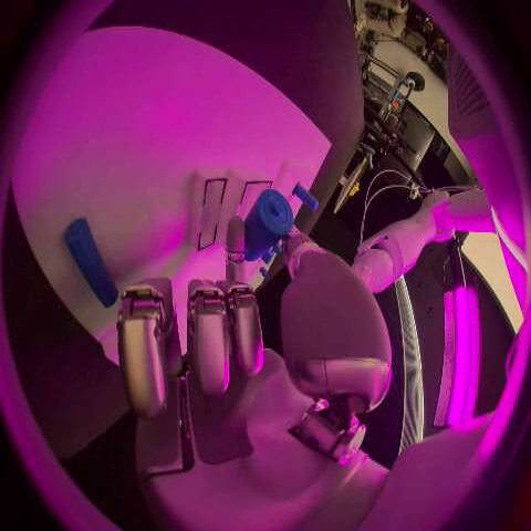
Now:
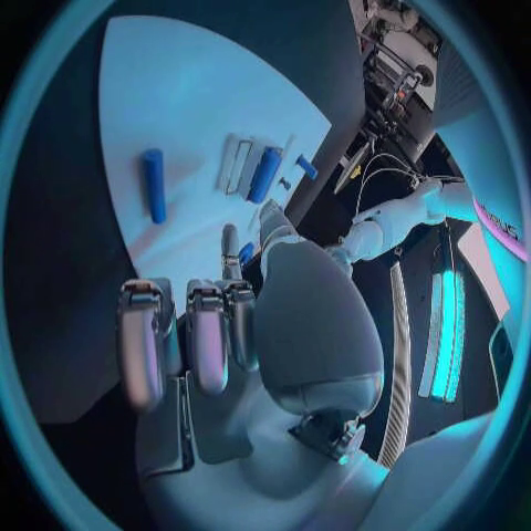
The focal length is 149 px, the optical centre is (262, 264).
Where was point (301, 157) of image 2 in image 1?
[298, 186]
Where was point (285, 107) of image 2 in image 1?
[273, 126]
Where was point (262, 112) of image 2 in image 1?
[240, 135]
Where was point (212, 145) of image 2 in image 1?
[169, 192]
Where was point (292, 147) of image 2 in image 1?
[286, 175]
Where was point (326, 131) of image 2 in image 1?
[326, 151]
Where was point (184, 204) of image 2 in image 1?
[144, 269]
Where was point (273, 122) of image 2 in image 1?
[258, 147]
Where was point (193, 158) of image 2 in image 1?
[142, 215]
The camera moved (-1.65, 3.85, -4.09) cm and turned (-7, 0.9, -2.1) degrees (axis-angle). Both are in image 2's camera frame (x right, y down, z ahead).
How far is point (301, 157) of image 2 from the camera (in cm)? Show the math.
Same point in image 1: (298, 186)
Lens distortion: too large to triangulate
Depth by eye ≈ 25.0 cm
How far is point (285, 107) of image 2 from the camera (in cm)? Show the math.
Same point in image 1: (273, 126)
Lens distortion: too large to triangulate
Depth by eye ≈ 14.9 cm
